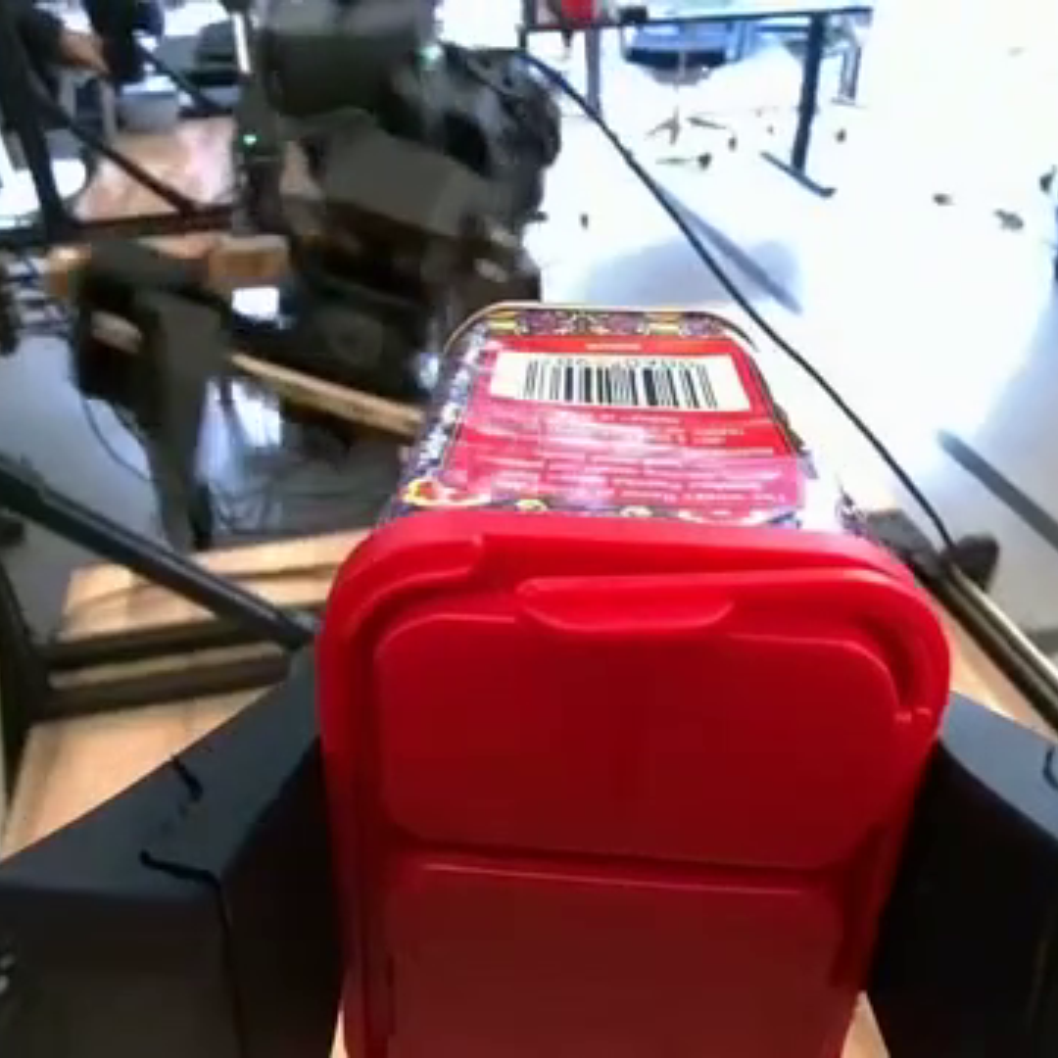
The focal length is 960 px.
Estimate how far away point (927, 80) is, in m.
4.41
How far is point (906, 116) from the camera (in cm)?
454.8
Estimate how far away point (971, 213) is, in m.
4.10
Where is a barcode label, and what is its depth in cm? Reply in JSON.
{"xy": [662, 383], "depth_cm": 10.2}
